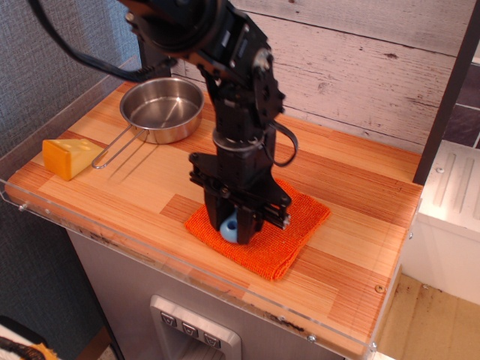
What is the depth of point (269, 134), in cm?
36.5
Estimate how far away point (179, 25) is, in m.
0.22
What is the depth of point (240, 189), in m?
0.37
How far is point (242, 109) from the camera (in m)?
0.32
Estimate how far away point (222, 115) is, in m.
0.33
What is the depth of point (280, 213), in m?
0.37
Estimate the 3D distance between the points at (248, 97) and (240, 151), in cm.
4.0
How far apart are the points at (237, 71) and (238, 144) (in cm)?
7.3
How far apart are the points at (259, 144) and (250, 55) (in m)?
0.08
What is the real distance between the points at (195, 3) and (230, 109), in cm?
11.0
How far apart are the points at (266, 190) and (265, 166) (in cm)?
2.4
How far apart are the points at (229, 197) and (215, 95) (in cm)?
10.4
